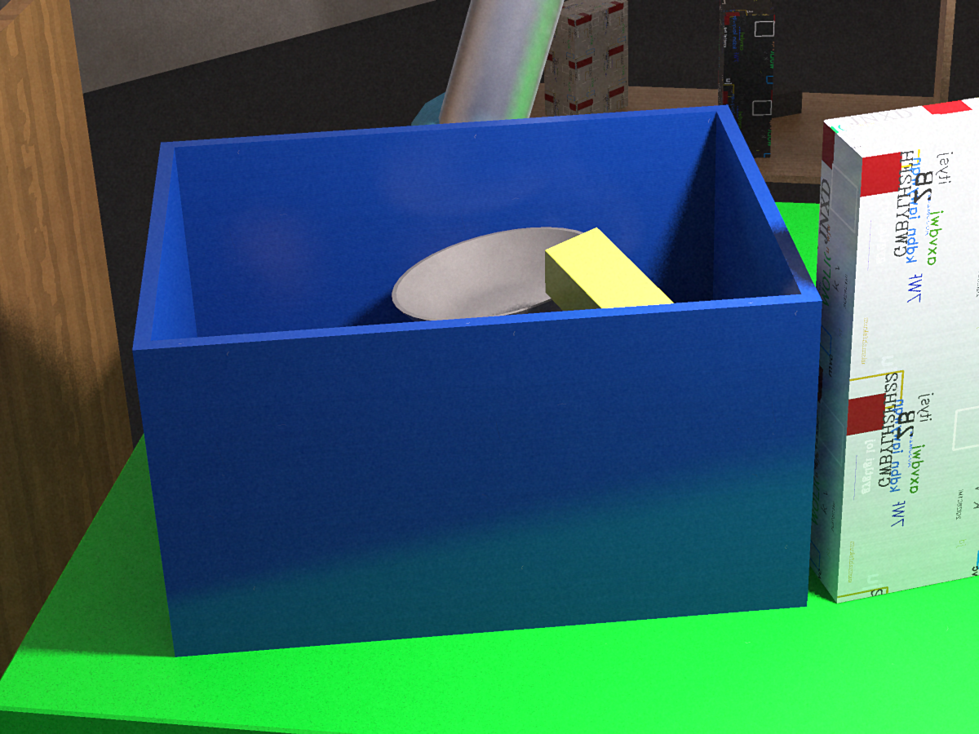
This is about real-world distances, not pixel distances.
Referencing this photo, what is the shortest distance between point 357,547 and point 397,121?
7.892ft

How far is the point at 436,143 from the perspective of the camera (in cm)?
145.3

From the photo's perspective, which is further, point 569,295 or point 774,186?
point 774,186

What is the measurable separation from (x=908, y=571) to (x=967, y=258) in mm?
220

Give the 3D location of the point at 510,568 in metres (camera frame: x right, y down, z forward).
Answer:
(0.013, 0.124, 1.283)

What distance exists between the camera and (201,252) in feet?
4.854

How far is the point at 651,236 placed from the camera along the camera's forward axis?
150.3cm

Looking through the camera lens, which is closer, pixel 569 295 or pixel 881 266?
pixel 881 266

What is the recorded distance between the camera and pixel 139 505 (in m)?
1.447

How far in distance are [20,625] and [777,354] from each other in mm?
868

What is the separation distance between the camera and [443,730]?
48.19 inches

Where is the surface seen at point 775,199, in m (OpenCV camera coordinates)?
(0.452, -0.265, 3.278)

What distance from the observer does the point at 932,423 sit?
1269 millimetres

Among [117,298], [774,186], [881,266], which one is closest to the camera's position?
[881,266]

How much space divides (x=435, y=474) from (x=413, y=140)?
0.999 feet

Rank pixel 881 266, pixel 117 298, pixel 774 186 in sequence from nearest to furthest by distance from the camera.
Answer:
pixel 881 266 → pixel 117 298 → pixel 774 186

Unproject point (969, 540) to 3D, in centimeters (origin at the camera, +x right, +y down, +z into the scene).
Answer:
(30.6, 11.1, 132.2)

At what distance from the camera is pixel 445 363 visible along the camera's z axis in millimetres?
1207

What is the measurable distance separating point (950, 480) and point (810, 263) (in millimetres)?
466

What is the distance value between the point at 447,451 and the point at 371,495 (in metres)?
0.054

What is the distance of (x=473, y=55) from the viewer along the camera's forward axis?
1.557 meters

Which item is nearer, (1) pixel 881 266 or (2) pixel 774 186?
(1) pixel 881 266

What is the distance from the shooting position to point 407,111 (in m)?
3.646
